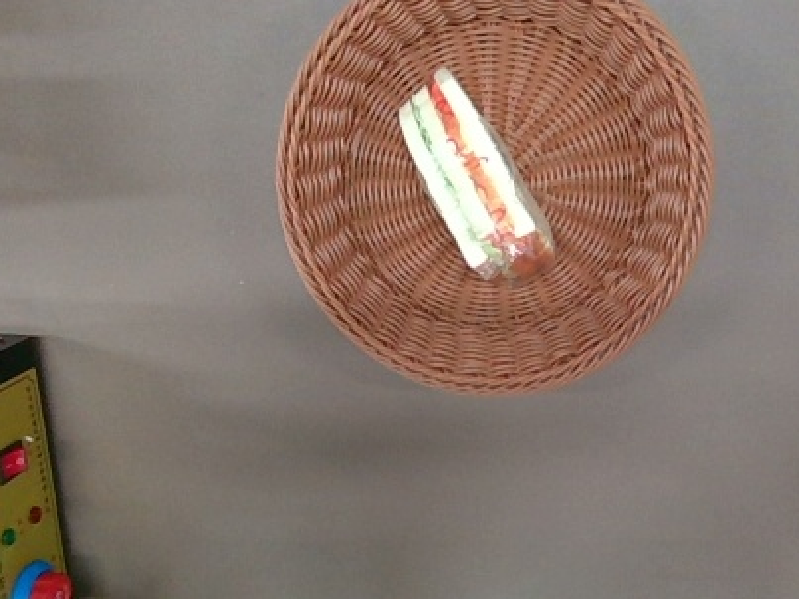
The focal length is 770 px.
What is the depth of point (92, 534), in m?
0.680
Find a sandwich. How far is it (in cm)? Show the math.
Location: (472, 175)
Opposite edges: (432, 200), (508, 157)
Size in pixels = √((508 − 432)² + (200 − 157)²) = 87 px
Actual size ≈ 5.4 cm
Distance from the camera = focal length × actual size / size in pixels = 770 × 5.4 / 87 = 47.8 cm
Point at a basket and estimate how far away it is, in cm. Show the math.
Location: (637, 239)
Opposite edges: (276, 169), (712, 169)
Size in pixels = 712 − 276 = 436 px
Actual size ≈ 29.0 cm
Distance from the camera = focal length × actual size / size in pixels = 770 × 29.0 / 436 = 51.2 cm
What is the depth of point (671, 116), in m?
0.504
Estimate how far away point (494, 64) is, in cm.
52.7
